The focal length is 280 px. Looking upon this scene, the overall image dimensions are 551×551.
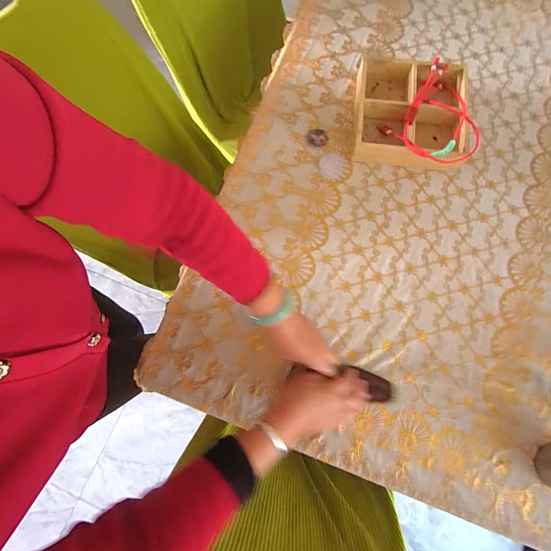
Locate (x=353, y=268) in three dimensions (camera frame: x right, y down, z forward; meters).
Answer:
(0.141, -0.013, 0.505)

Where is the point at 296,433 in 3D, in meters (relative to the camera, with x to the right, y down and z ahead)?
(0.028, 0.212, 0.374)

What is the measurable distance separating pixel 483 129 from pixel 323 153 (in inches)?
12.87

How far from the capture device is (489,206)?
53.3 cm

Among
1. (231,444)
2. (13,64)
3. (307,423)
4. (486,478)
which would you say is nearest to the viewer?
(13,64)

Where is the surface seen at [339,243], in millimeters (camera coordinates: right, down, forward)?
(118, -59, 515)

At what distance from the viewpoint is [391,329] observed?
1.568ft

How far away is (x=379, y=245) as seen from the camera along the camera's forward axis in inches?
20.14

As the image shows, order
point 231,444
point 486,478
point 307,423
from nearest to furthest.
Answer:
1. point 231,444
2. point 307,423
3. point 486,478

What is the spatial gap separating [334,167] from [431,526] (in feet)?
4.567

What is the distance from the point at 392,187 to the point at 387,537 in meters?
0.616

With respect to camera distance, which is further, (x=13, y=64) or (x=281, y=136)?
(x=281, y=136)

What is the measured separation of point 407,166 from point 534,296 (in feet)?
1.054

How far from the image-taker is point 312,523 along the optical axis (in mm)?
493

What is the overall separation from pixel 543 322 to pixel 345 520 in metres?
0.488

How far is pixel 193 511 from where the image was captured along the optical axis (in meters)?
0.270

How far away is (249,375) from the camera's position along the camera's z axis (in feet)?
1.533

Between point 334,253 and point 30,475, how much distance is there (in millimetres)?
455

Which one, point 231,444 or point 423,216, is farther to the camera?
point 423,216

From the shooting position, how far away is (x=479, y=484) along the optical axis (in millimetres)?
425

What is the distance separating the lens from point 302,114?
582 mm

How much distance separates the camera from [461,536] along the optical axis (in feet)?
3.469
